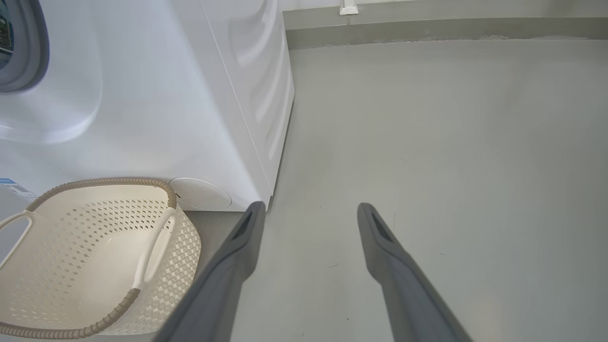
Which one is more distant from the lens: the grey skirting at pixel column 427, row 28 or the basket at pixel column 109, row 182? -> The grey skirting is farther.
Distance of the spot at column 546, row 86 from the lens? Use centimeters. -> The camera is 54.0 centimetres from the spot at column 546, row 86.
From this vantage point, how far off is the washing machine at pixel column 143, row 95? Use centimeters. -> Roughly 23.7 centimetres.
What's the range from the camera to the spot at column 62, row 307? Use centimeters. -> 36.4 centimetres from the camera.
